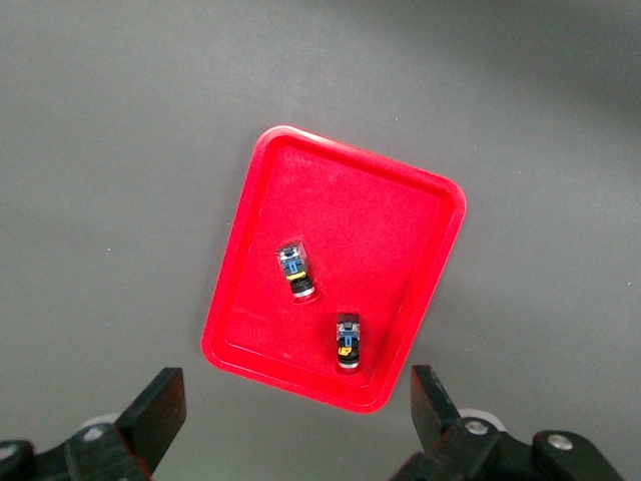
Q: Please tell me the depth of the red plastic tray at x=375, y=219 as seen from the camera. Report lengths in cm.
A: 50.0 centimetres
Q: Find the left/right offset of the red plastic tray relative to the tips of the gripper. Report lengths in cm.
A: right by 7.6 centimetres
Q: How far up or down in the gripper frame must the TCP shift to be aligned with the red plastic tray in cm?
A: up by 6.4 centimetres
